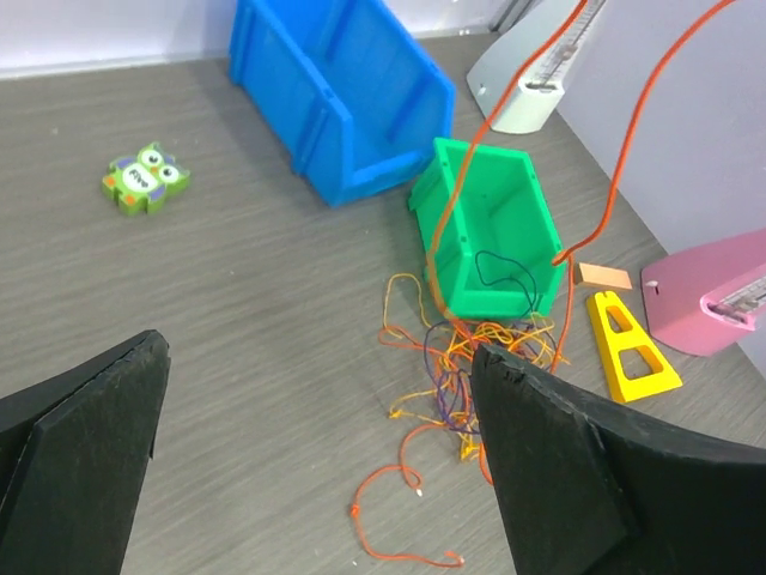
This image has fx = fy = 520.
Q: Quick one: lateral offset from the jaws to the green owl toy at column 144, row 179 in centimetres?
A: Left by 16.5 centimetres.
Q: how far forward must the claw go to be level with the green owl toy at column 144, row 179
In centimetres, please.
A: 29.9 centimetres.
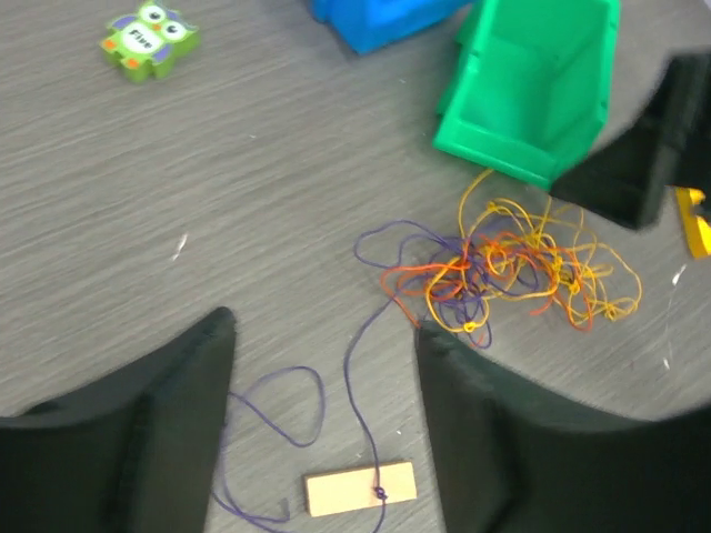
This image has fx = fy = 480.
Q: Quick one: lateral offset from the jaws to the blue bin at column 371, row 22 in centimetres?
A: Right by 3.5 centimetres.
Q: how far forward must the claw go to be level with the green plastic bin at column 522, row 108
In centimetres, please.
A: 33.8 centimetres.
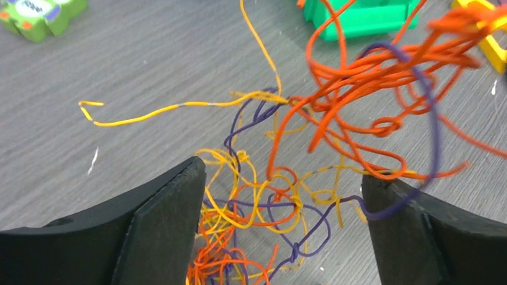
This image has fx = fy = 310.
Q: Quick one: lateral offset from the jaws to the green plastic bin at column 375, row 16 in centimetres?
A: Right by 10.1 centimetres.
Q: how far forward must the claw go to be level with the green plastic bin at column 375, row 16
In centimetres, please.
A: 24.1 centimetres.
